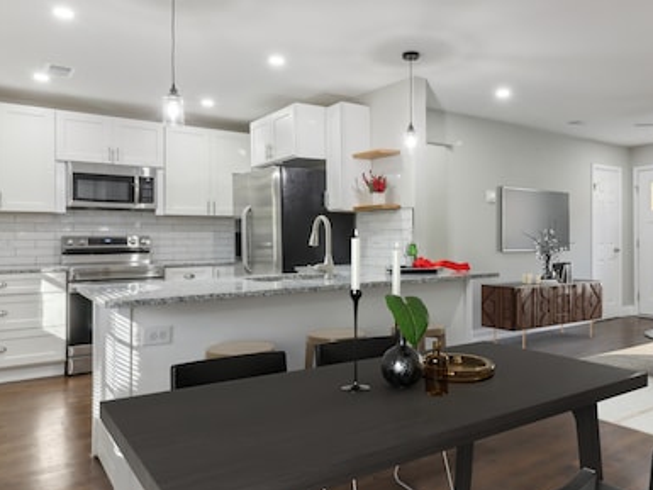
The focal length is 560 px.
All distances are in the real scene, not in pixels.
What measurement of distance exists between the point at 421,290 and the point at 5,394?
10.8 feet

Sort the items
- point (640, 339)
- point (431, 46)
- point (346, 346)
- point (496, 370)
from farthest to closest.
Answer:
point (640, 339) > point (431, 46) > point (346, 346) > point (496, 370)

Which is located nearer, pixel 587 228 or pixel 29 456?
pixel 29 456

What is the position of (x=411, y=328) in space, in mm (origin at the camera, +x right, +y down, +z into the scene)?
(252, 244, 1612)

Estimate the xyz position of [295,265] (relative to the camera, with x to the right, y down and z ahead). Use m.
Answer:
(-0.25, 0.18, 4.90)

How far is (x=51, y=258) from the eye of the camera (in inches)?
220

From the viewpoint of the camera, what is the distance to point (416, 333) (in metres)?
1.61

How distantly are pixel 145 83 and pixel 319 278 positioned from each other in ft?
8.58

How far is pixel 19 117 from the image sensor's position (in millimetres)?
5151

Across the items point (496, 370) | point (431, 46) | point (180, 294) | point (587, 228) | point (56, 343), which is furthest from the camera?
point (587, 228)

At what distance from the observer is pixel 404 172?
15.8 ft

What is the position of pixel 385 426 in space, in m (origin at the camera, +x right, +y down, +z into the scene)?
(0.14, 0.43, 1.29)

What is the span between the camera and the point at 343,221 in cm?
546

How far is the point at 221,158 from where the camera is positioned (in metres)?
6.06

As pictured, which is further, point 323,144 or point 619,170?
point 619,170

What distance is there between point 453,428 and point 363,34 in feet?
9.96

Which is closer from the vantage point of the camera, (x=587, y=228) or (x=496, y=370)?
(x=496, y=370)

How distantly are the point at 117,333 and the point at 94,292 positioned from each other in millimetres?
309

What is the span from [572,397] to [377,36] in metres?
2.88

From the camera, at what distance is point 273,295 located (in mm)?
3111

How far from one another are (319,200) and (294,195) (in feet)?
0.86

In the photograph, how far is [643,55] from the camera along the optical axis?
3.98 m

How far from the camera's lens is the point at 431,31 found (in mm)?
3625
